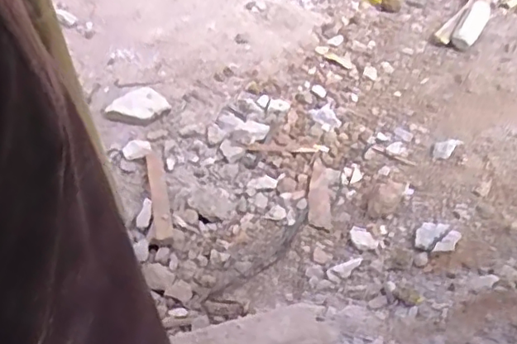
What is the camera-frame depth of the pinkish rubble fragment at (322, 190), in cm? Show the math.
Opposite edges: (320, 159), (310, 225)
True span across the view ≈ 10.7 cm
Span in the image = √((320 - 310)² + (225 - 159)²) = 67 px
Focal length ≈ 590 px
Depth = focal length × true span / span in the image = 590 × 10.7 / 67 = 94.2 cm
